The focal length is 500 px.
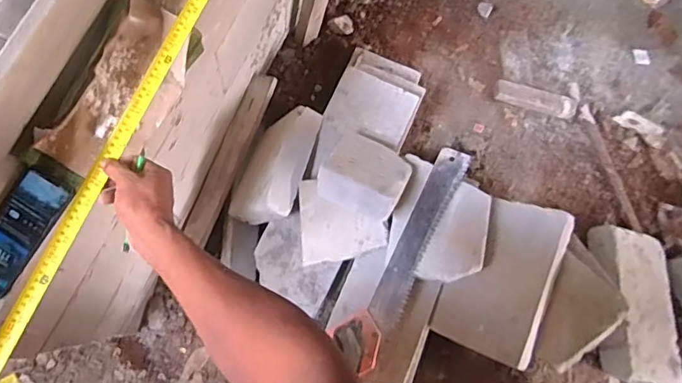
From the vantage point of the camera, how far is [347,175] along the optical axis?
1.018m

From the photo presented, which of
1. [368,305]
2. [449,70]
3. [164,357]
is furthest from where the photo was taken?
[449,70]

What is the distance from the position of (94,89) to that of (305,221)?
1.926 feet

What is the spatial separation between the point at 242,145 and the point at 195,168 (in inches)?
6.54

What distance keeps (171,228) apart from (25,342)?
0.421m

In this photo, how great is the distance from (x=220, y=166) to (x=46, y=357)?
0.730m

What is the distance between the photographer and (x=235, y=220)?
1.266 meters

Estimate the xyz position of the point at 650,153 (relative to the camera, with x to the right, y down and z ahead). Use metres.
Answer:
(0.917, -0.121, 1.650)

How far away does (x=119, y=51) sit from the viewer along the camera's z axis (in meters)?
0.663

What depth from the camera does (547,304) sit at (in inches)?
42.88

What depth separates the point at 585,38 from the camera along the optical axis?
168.3cm

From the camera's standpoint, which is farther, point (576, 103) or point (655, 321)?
point (576, 103)

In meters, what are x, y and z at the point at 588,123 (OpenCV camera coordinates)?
(0.714, -0.205, 1.582)

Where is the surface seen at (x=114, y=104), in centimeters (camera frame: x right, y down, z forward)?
(-31.5, -12.1, 65.7)

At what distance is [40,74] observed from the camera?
565 mm

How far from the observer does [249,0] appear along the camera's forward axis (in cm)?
94.7

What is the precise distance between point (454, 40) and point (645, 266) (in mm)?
800

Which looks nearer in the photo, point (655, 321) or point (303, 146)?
point (303, 146)

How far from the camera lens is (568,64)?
164.5 centimetres

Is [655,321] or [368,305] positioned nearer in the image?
[368,305]

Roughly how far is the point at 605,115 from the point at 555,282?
2.486 ft

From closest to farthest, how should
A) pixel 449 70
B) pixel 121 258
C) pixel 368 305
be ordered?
pixel 121 258 → pixel 368 305 → pixel 449 70

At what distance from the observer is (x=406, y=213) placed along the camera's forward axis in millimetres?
1128
